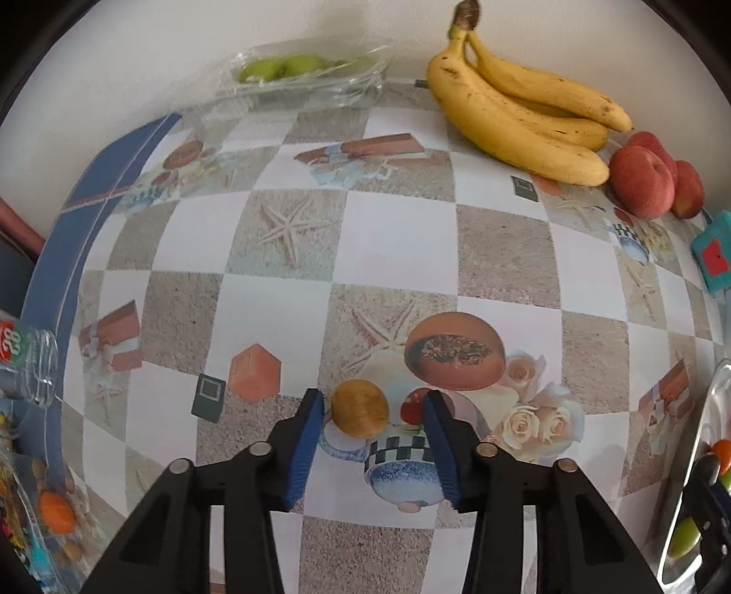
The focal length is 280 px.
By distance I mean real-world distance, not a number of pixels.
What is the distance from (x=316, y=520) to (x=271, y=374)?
0.263 feet

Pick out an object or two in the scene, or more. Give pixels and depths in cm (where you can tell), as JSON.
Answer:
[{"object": "glass", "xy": [28, 361]}, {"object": "small brown-orange round fruit", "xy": [360, 408], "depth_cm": 10.9}]

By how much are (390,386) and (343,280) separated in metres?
0.060

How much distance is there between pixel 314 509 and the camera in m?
0.116

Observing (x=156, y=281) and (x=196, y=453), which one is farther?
(x=156, y=281)

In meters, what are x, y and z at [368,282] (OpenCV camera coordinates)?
(-0.001, -0.021, 0.148)

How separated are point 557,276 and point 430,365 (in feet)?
0.329

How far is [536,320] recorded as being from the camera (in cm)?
13.9

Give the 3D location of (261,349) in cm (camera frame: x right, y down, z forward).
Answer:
(-5.7, 1.5, 14.0)

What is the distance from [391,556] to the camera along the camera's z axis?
0.351 feet

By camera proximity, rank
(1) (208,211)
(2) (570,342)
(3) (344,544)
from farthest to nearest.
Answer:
1. (1) (208,211)
2. (2) (570,342)
3. (3) (344,544)

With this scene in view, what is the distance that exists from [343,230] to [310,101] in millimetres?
162

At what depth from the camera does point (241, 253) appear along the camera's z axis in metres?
0.153

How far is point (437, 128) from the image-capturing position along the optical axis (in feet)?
0.623

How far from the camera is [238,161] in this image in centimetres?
18.2

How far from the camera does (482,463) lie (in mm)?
66

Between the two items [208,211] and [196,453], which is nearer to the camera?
[196,453]

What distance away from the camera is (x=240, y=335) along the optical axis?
0.142m
